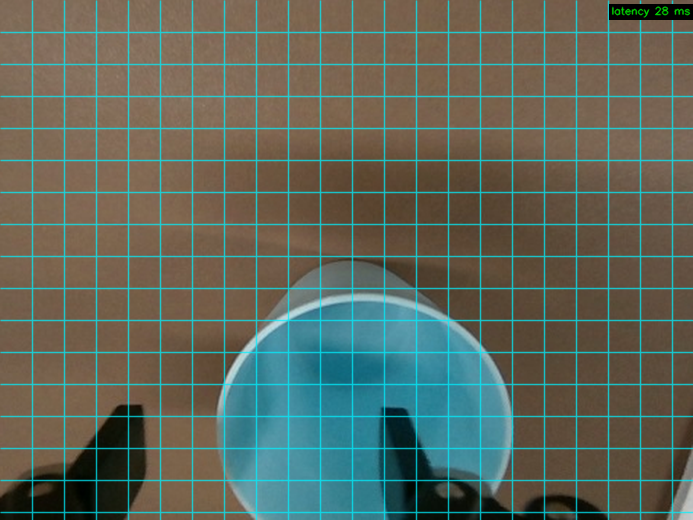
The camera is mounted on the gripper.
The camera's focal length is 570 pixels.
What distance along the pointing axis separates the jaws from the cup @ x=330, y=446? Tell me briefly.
30 mm forward.

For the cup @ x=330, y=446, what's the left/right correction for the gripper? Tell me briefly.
Approximately 22 mm to the right.

